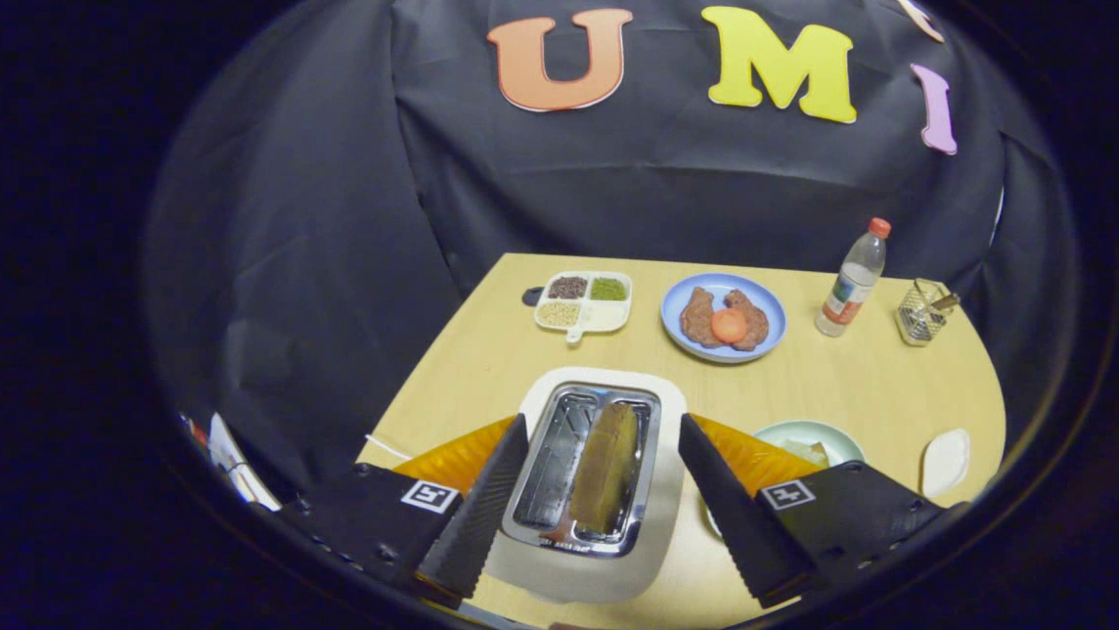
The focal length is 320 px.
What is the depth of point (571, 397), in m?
0.228
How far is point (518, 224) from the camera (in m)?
0.768
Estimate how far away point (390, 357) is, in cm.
67.9
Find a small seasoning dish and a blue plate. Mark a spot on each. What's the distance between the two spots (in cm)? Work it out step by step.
Small seasoning dish: at (586, 295), depth ~ 55.0 cm
Blue plate: at (717, 284), depth ~ 55.7 cm
Offset in the image plane ~ 24.1 cm
Depth offset = 55.7 - 55.0 = 0.7 cm
Straight-line distance = sqrt(offset in the image plane**2 + depth offset**2) = sqrt(24.1**2 + 0.7**2) = 24.1 cm
